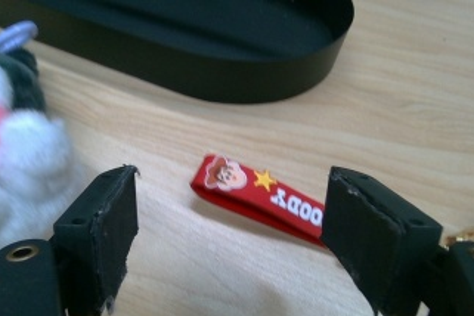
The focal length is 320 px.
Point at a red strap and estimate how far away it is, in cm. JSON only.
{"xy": [262, 198], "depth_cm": 13.3}
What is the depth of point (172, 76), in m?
0.18
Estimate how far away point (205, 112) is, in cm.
18.3
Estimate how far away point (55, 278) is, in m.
0.06
